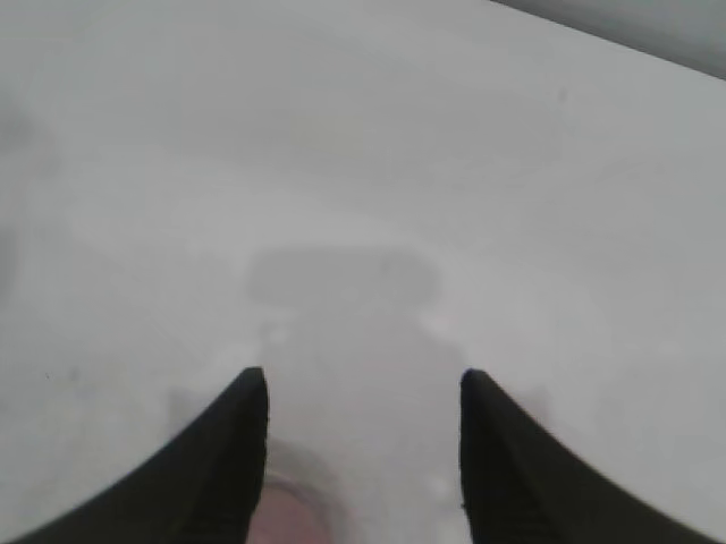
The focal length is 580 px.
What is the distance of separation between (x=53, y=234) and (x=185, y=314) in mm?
66

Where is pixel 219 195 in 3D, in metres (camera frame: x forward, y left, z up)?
(0.253, 0.064, 0.028)

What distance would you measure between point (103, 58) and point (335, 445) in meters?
0.201

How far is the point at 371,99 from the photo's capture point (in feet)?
0.870

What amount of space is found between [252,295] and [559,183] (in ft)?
0.472

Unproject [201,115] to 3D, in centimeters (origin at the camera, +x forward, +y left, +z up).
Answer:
(26.0, 7.4, 6.4)

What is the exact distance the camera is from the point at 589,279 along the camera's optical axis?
0.254 metres

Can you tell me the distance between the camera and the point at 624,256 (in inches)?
10.09

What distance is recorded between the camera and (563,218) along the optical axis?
0.257m

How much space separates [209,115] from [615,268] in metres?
0.191

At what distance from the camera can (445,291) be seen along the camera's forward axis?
248 millimetres

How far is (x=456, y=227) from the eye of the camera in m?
0.253

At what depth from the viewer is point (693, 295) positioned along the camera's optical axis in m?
0.257

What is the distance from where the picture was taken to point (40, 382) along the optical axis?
240 millimetres

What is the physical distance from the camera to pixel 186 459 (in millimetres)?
85

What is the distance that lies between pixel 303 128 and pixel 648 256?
162 mm

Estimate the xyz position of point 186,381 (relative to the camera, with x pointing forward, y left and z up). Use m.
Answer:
(0.240, 0.074, -0.050)

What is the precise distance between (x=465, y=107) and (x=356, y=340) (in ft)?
0.386
